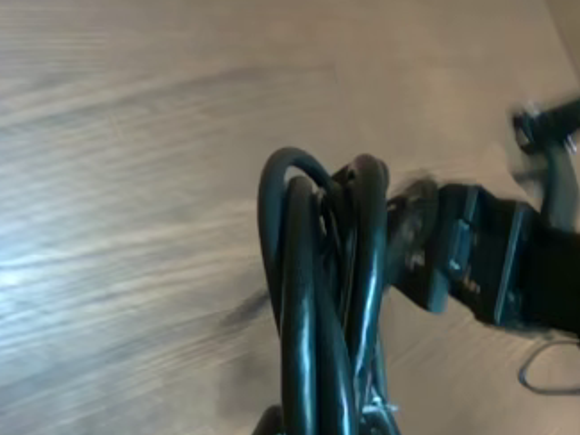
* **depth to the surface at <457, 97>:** 0.684 m.
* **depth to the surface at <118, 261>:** 0.408 m.
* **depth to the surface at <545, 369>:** 0.630 m.
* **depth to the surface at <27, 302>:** 0.370 m.
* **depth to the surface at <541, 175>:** 0.320 m.
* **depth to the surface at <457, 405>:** 0.542 m.
